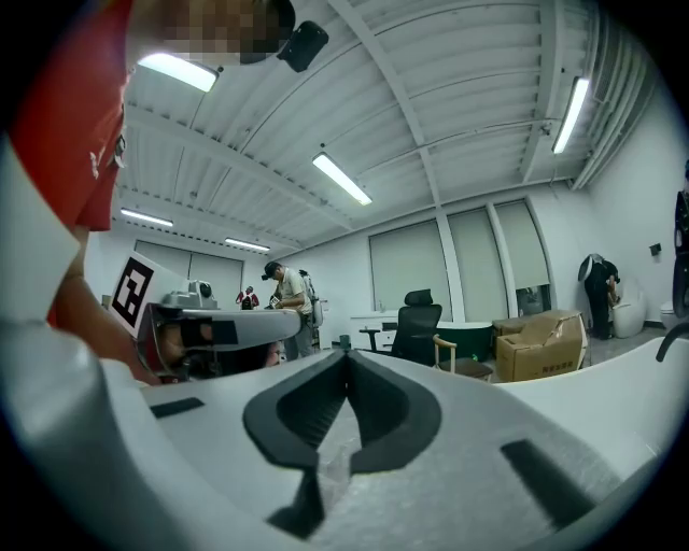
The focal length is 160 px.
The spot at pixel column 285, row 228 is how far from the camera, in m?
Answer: I'd say 4.234 metres.
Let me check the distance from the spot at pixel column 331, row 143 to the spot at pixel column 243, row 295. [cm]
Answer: They're about 465.9 centimetres apart.
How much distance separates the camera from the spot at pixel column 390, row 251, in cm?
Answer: I'd estimate 370.9 centimetres.
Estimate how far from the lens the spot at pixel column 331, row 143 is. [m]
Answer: Approximately 1.855 metres.
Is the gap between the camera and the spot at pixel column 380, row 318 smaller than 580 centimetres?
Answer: Yes
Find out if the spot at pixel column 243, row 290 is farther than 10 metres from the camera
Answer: No
